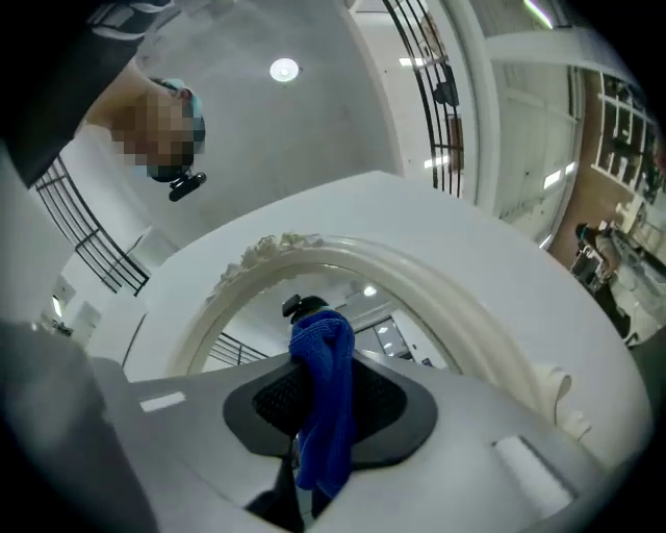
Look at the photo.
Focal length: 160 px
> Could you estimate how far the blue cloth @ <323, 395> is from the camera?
80 millimeters.
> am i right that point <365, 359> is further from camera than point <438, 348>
No.
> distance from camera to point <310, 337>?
86 millimeters.
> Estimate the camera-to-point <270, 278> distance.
351 millimeters.
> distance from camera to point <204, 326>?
276 millimeters.
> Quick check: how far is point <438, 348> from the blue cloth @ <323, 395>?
137 millimeters.
